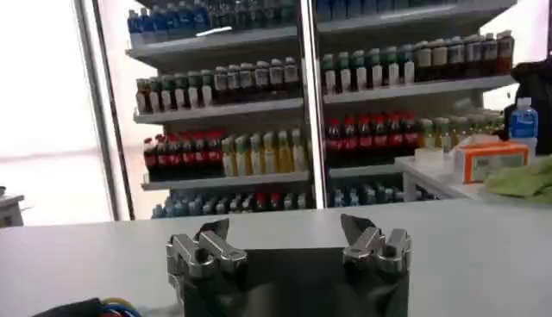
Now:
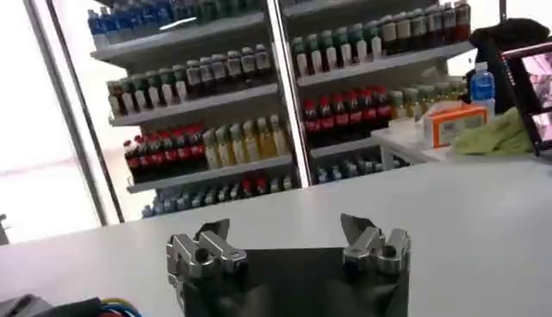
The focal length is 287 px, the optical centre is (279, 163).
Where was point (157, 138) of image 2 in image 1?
[177, 139]
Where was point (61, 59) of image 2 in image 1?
[99, 54]
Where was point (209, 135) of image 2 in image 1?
[228, 142]
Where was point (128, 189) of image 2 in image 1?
[143, 186]
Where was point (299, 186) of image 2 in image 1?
[314, 205]
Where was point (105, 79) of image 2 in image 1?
[137, 77]
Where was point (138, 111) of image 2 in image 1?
[162, 111]
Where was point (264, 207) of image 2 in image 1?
[276, 221]
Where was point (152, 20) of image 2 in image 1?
[187, 24]
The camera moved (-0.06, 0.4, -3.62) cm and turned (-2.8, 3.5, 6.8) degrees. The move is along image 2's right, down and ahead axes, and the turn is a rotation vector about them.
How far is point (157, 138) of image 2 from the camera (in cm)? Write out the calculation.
Same point in image 1: (177, 139)
Lens distortion: small
With the camera's turn undone = (177, 139) rotated by (2.8, -3.5, -6.8) degrees = (153, 138)
Disparity in x = 153 - 157 = -4 px, too small to triangulate
Depth ~ 155.6 cm
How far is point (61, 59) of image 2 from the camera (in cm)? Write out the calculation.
Same point in image 1: (99, 54)
Lens distortion: small
With the camera's turn undone = (99, 54) rotated by (2.8, -3.5, -6.8) degrees = (56, 57)
Disparity in x = 56 - 61 = -5 px, too small to triangulate
Depth ~ 200.7 cm
